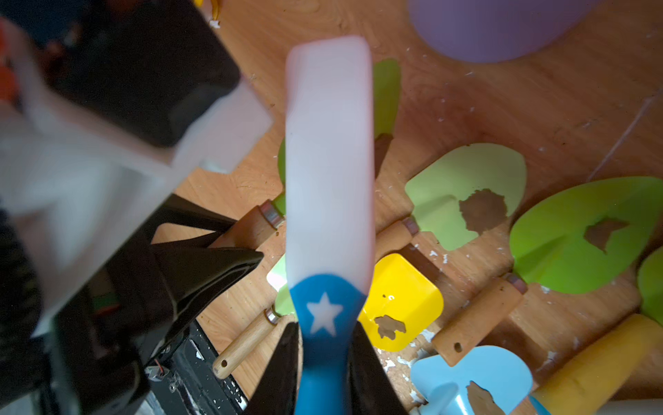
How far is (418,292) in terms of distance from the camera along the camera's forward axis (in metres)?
0.216

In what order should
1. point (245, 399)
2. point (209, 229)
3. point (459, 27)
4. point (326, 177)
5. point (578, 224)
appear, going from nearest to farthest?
point (326, 177) → point (209, 229) → point (578, 224) → point (459, 27) → point (245, 399)

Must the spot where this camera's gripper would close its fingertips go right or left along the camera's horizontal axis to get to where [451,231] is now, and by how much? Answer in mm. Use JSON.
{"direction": "right", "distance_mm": 118}

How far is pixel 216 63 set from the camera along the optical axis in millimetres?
55

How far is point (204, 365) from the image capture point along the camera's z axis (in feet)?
1.006

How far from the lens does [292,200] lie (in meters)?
0.075

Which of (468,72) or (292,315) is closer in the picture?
(468,72)

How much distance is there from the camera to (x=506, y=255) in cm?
20.8

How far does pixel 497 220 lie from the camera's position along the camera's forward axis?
20.6cm

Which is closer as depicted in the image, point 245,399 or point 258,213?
point 258,213

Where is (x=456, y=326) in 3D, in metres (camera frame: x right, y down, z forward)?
(0.109, 0.095, 0.191)

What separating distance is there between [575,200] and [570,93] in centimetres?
8.6

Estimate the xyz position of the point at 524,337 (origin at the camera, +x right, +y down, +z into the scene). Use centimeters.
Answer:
(17.4, 11.0, 20.2)

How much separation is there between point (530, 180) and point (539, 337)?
125mm

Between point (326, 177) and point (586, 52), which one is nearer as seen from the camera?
point (326, 177)

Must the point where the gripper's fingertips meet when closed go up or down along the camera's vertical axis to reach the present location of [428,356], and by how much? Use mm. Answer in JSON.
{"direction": "down", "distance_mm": 87}

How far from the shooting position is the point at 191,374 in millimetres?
311

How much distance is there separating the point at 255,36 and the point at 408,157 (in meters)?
0.245

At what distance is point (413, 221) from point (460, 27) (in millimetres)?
178

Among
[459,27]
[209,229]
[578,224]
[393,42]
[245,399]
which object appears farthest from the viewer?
[245,399]

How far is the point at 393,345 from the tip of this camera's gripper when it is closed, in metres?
0.166

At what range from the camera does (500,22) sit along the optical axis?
211 millimetres

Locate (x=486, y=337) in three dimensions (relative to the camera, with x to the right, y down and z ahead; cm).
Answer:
(14.7, 11.3, 21.0)

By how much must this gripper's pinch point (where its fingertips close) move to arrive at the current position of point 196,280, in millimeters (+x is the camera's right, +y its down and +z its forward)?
(-57, -19, 7)

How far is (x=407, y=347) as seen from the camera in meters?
0.230

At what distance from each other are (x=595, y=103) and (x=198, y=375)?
503 mm

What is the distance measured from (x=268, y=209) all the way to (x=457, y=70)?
0.221m
